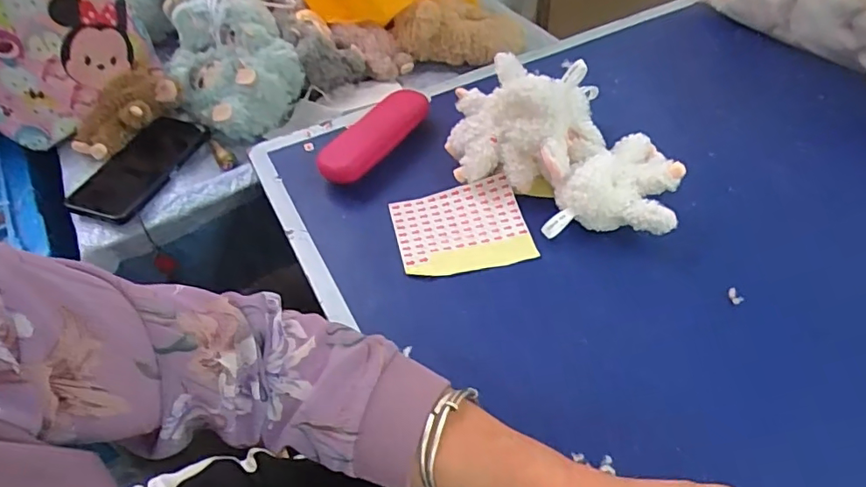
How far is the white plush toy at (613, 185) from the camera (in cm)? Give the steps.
Opposite edges: (542, 231), (685, 167)
Real size ≈ 14.9 cm
Size in pixels = sqrt((685 - 542)^2 + (231 - 167)^2) = 157 px
Focal length ≈ 550 px
Distance = focal length * real size / size in pixels = 550 * 14.9 / 157 = 52.2 cm
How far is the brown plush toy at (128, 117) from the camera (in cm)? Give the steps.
Opposite edges: (73, 149), (166, 76)
Real size ≈ 13.7 cm
Size in pixels = sqrt((166 - 73)^2 + (149 - 76)^2) = 118 px
Distance = focal length * real size / size in pixels = 550 * 13.7 / 118 = 63.9 cm
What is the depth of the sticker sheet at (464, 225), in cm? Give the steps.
Opposite edges: (399, 252), (523, 217)
Real size ≈ 12.2 cm
Size in pixels = sqrt((523 - 399)^2 + (252 - 217)^2) = 129 px
Distance = focal length * real size / size in pixels = 550 * 12.2 / 129 = 52.0 cm
